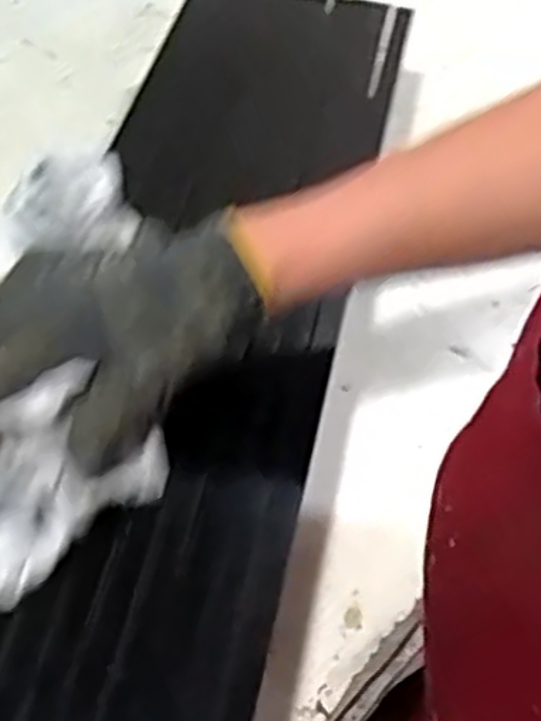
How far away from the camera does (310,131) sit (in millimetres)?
655

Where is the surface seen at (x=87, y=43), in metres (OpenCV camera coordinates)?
(-0.167, -0.279, 0.825)

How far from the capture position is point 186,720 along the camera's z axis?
34.2 cm

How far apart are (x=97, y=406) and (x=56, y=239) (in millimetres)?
123

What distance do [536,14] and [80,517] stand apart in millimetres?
809

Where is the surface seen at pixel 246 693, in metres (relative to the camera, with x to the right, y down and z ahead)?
(-0.010, 0.139, 0.356)

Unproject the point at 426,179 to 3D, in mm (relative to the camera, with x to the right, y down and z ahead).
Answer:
(69, -80, 438)

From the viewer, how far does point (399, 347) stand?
623 mm

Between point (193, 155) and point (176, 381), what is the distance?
266mm

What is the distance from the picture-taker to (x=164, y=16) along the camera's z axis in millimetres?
876

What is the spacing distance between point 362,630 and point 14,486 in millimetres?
202

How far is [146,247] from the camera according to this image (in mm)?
427

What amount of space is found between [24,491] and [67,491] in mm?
23

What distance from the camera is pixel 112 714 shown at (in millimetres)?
338

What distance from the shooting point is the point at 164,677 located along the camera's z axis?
35.4cm

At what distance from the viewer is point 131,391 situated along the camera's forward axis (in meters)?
0.392

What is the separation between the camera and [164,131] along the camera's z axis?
0.627 m

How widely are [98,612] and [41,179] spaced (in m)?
0.237
